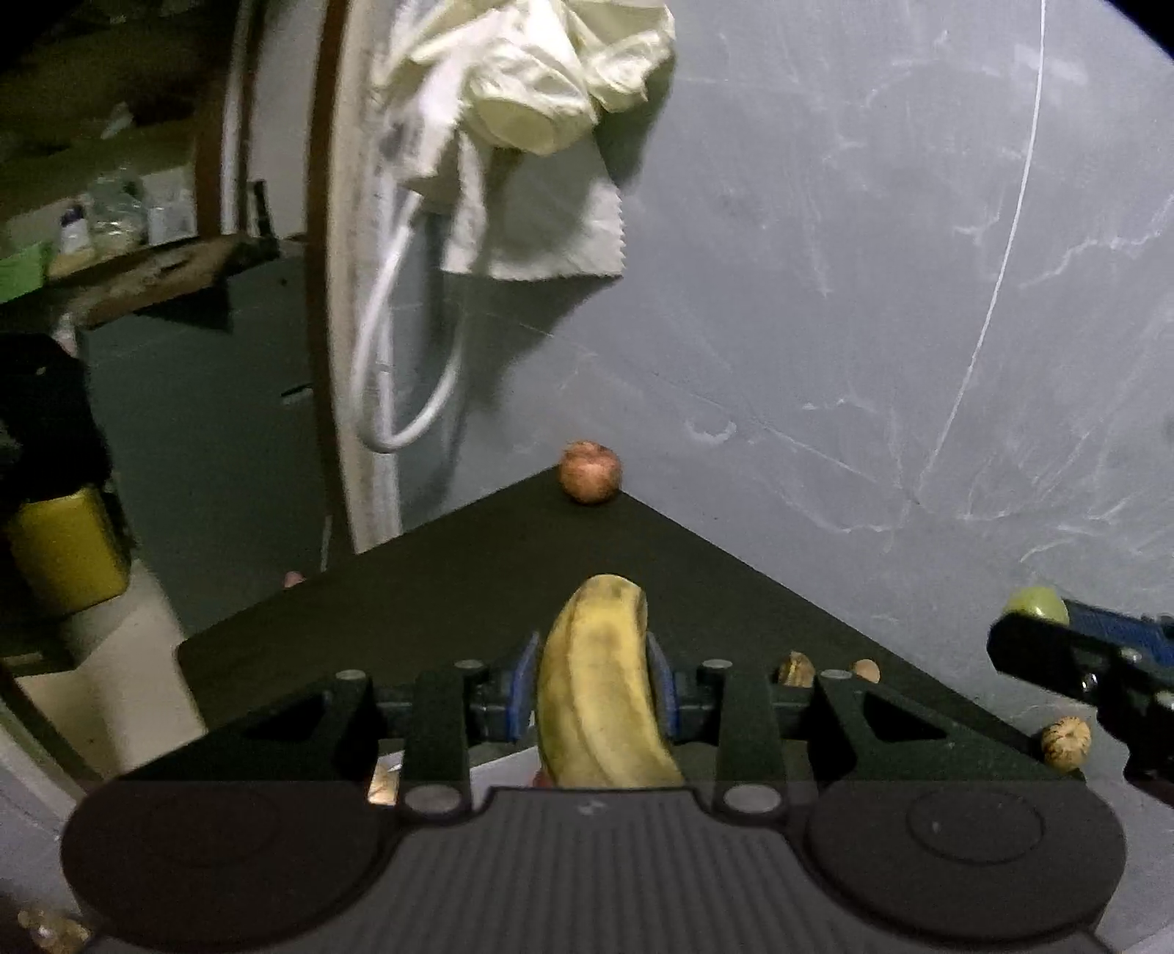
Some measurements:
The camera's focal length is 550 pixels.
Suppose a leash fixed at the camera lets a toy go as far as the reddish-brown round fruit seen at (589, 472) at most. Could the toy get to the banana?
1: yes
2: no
1
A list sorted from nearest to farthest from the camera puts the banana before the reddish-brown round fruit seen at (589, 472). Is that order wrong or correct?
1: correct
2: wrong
1
